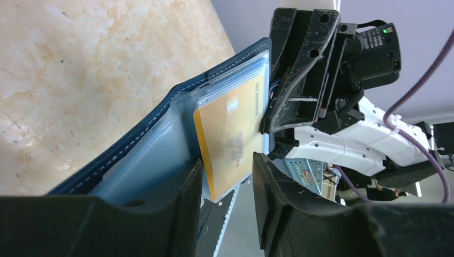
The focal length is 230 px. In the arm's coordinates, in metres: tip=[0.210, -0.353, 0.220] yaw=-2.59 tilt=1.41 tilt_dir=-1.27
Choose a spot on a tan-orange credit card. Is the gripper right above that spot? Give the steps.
Tan-orange credit card: at (227, 118)
Spot straight below the gripper: (229, 158)
Error right in the image ≈ -0.021 m
Error up in the image ≈ 0.018 m
Image right, in the arm's axes = (cos(yaw), sin(yaw)) = (cos(-2.59), sin(-2.59)) = (-0.852, -0.524)
Image up, in the arm's axes = (-sin(yaw), cos(yaw)) = (0.524, -0.852)
Move = error right · image right + error up · image up = -0.021 · (-0.852, -0.524) + 0.018 · (0.524, -0.852) = (0.027, -0.004) m
Goal = tip + move = (0.210, -0.353) + (0.027, -0.004) = (0.237, -0.357) m
Distance to move = √(0.027² + (-0.004)²) = 0.027 m
Lined up (within 0.02 m)? 0.027 ≥ 0.02, so no
